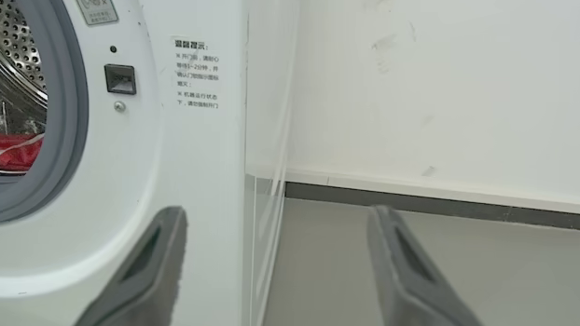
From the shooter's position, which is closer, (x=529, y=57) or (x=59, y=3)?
(x=59, y=3)

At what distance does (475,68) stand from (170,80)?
2.357 ft

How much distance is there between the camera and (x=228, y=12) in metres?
0.290

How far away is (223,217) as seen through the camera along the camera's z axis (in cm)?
36.9

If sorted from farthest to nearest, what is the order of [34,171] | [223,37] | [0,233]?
[0,233] → [34,171] → [223,37]

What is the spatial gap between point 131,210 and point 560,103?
83.7cm

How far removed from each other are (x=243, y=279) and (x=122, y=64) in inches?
8.26

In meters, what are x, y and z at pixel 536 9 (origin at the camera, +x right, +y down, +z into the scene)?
(0.424, -0.265, 0.827)

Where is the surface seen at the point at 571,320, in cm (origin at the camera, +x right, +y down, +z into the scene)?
(48.0, 27.0, 78.6)

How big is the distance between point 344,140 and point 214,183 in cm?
65.4

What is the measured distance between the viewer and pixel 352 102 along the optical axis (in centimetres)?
94.1

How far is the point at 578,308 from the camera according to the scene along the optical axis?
815mm

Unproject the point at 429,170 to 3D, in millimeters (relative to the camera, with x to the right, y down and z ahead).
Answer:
(292, 17, 992)

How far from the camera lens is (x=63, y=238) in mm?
427

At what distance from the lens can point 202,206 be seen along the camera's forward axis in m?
0.366

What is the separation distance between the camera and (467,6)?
836 millimetres

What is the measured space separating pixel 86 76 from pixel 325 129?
0.669m

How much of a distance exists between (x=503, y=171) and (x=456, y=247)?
7.40 inches

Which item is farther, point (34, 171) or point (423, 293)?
point (34, 171)

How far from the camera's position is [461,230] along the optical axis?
39.10 inches

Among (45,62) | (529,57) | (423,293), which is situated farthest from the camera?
(529,57)

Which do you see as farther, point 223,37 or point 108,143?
point 108,143

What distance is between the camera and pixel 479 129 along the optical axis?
0.936m
